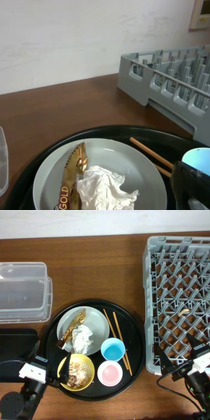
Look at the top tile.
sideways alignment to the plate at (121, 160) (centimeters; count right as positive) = +7.1
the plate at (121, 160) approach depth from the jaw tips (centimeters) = 18.2
